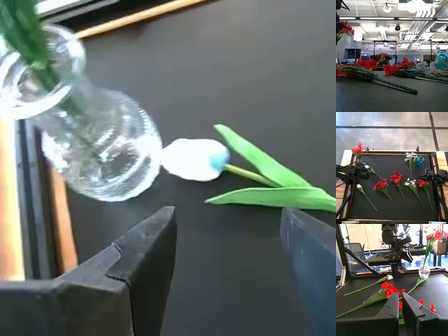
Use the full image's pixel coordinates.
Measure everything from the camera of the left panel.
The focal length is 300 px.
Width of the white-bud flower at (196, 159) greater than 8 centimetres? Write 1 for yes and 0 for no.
0
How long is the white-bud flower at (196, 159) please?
around 5.1 centimetres
